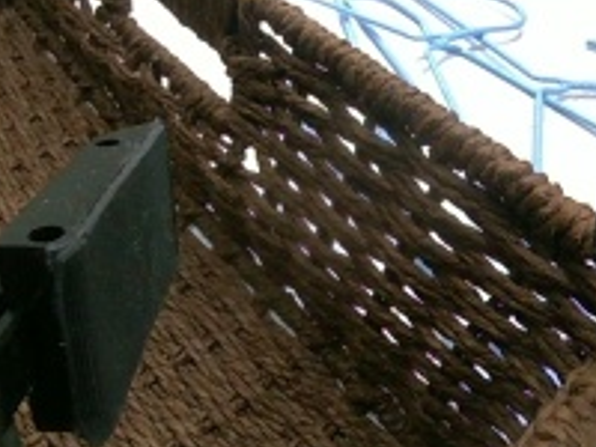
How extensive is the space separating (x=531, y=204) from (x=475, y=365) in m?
0.052

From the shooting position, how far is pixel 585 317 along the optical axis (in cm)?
13.4

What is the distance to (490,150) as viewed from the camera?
141 millimetres

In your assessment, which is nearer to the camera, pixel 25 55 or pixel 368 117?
pixel 368 117

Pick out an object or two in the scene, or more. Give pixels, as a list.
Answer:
- hangers (549, 90)

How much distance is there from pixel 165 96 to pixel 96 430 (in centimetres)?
18.3

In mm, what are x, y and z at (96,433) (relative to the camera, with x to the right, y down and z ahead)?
(-26, 27, 85)

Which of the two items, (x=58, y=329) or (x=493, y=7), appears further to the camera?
(x=493, y=7)

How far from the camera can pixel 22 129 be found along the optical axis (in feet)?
0.993

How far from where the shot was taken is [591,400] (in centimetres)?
9.7

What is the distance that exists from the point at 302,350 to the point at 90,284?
6.29 inches

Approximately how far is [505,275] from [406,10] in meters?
0.307

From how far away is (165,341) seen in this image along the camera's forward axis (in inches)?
9.21

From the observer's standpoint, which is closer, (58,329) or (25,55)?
(58,329)

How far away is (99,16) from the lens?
276 mm

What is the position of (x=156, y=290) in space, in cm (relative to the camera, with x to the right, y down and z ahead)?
(-2.2, 1.1, 10.6)

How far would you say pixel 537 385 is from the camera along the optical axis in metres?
0.150

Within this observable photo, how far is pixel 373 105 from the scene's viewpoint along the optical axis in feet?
0.539
